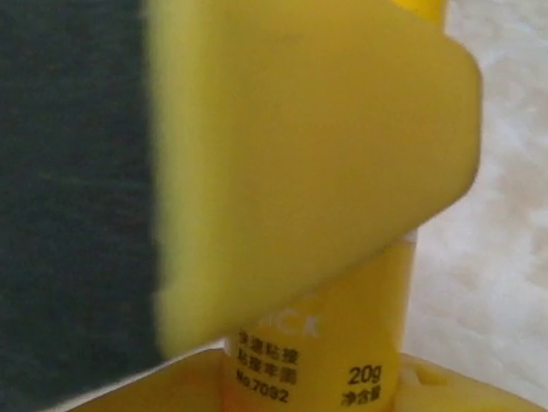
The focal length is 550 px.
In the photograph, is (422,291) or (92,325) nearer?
(92,325)

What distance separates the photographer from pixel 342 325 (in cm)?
6.6

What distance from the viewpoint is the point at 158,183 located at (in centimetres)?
4.0

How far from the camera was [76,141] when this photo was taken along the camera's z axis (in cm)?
3.9

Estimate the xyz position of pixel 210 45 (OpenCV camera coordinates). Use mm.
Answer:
(-5, -11, 39)

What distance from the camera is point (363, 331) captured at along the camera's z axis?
68 mm

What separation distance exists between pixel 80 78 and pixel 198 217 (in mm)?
13

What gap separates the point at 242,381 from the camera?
0.073 meters

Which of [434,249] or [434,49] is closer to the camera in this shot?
[434,49]

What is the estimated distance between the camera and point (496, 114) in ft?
1.307

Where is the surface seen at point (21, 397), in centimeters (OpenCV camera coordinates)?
(-1.9, 1.4, 4.2)

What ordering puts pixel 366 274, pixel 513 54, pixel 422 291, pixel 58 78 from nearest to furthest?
pixel 58 78 → pixel 366 274 → pixel 422 291 → pixel 513 54

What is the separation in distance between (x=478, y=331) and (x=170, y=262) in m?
0.331

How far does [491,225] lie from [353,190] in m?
0.344

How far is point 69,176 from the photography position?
4.0cm

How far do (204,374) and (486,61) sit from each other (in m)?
0.406

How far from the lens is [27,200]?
40 mm

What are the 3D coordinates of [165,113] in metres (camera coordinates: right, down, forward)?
(-0.008, -0.007, 0.039)

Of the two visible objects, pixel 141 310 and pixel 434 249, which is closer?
pixel 141 310

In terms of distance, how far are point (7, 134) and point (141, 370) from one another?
20 mm

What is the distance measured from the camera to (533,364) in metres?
0.318

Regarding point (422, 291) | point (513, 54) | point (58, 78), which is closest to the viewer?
point (58, 78)
